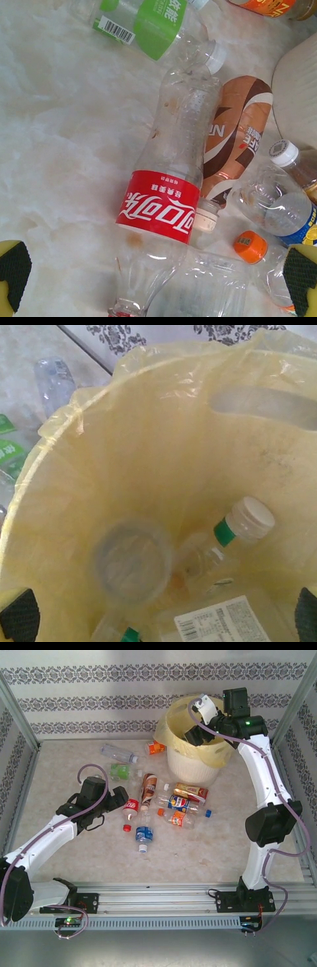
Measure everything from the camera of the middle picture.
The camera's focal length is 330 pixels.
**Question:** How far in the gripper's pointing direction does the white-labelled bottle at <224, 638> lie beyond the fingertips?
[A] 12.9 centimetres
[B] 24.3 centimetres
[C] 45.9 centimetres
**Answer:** [A]

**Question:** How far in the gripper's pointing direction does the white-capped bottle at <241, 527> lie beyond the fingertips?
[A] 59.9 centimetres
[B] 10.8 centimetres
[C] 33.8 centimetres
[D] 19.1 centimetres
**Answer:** [D]

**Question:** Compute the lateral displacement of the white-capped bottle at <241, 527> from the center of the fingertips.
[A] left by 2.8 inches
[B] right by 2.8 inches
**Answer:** [B]

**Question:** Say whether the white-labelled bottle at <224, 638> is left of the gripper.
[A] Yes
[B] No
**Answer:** [B]

